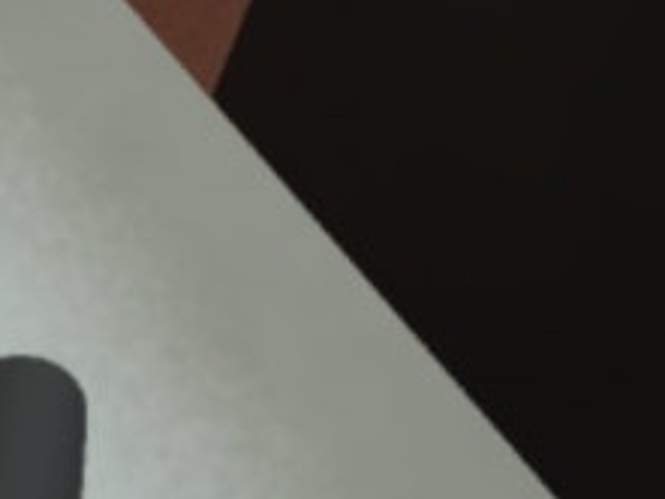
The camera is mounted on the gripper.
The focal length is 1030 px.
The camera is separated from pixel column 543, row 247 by 0.655 m.
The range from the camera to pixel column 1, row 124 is 0.293 m.
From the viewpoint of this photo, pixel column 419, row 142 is 0.690 m away.
